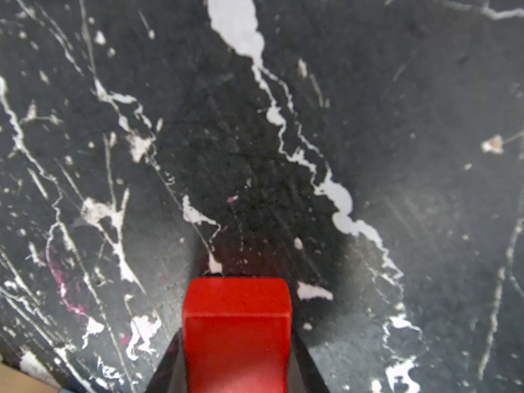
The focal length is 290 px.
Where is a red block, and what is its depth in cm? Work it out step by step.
Location: (235, 310)
Edges: (185, 355), (288, 355)
Apparent size = 288 - 185 = 103 px
True size: about 2.8 cm
Depth = focal length * true size / apparent size = 290 * 2.8 / 103 = 7.9 cm
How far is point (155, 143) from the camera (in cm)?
7.9
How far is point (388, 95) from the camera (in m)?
0.070
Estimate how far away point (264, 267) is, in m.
0.089
